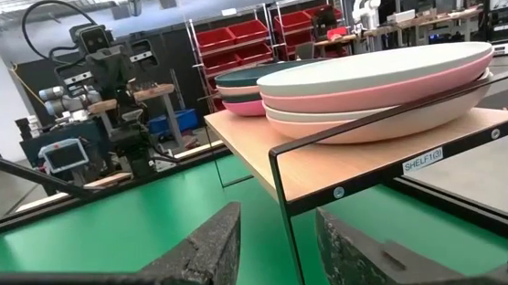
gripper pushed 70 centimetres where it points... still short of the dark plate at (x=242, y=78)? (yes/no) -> no
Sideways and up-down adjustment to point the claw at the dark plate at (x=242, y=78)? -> left by 1.6 centimetres / up by 2.1 centimetres
